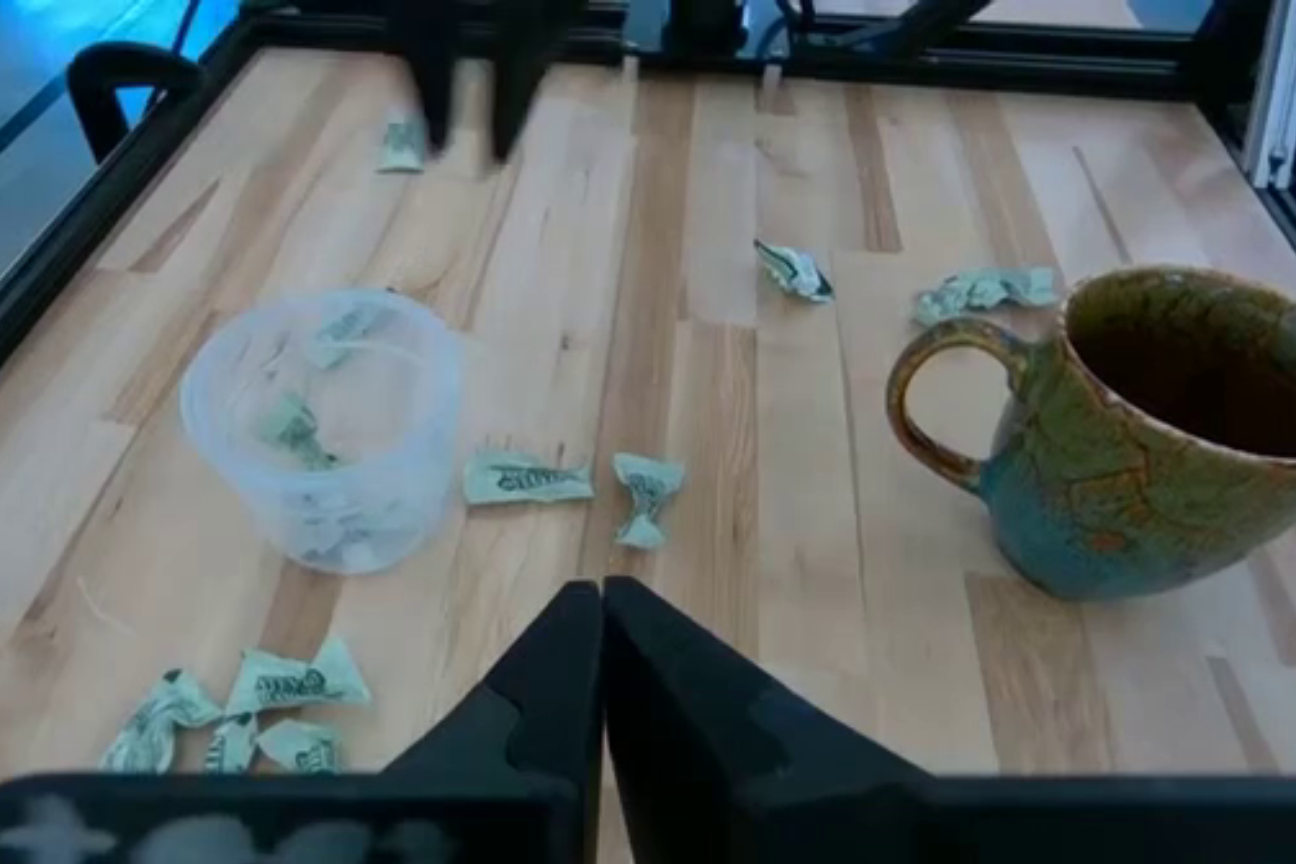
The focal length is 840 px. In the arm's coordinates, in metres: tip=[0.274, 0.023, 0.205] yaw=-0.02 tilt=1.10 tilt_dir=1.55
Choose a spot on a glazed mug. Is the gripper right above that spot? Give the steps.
Glazed mug: pixel (1171, 451)
Going straight down, the gripper lands: below the image
Offset right in the image ≈ 0.192 m
Offset up in the image ≈ 0.123 m
Image right, in the arm's axes = (cos(yaw), sin(yaw)) = (cos(-0.02), sin(-0.02)) = (1.000, -0.020)
Image up, in the arm's axes = (-sin(yaw), cos(yaw)) = (0.020, 1.000)
Move = offset right × image right + offset up × image up = 0.192 × (1.000, -0.020) + 0.123 × (0.020, 1.000) = (0.194, 0.119) m
Goal = tip + move = (0.274, 0.023) + (0.194, 0.119) = (0.468, 0.142) m
Length of the move = √(0.194² + 0.119²) = 0.228 m
Lined up (within 0.02 m)? 0.228 ≥ 0.02, so no
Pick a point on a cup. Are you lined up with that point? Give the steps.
Cup: pixel (348, 356)
Going straight down, the gripper lands: below the image
Offset right in the image ≈ -0.093 m
Offset up in the image ≈ 0.229 m
Image right, in the arm's axes = (cos(yaw), sin(yaw)) = (cos(-0.02), sin(-0.02)) = (1.000, -0.020)
Image up, in the arm's axes = (-sin(yaw), cos(yaw)) = (0.020, 1.000)
Move = offset right × image right + offset up × image up = -0.093 × (1.000, -0.020) + 0.229 × (0.020, 1.000) = (-0.088, 0.231) m
Goal = tip + move = (0.274, 0.023) + (-0.088, 0.231) = (0.186, 0.254) m
Length of the move = √((-0.088)² + 0.231²) = 0.247 m
Lined up (within 0.02 m)? 0.247 ≥ 0.02, so no
